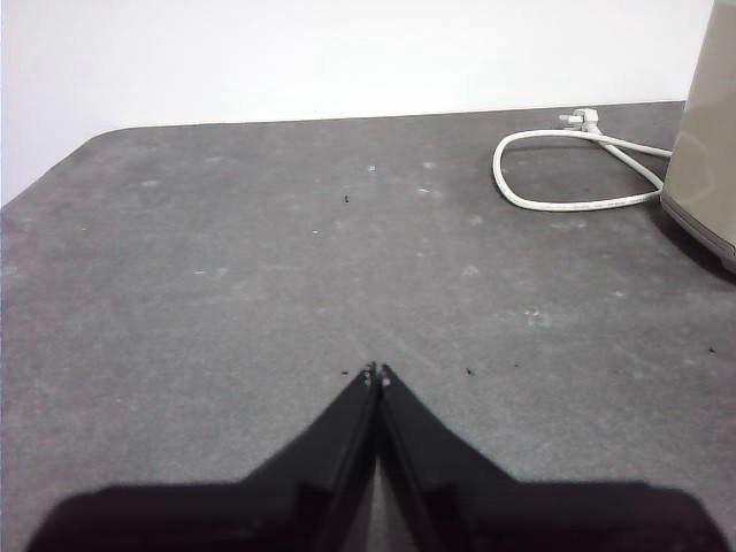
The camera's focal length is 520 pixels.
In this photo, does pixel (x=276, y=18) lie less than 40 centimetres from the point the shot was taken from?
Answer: No.
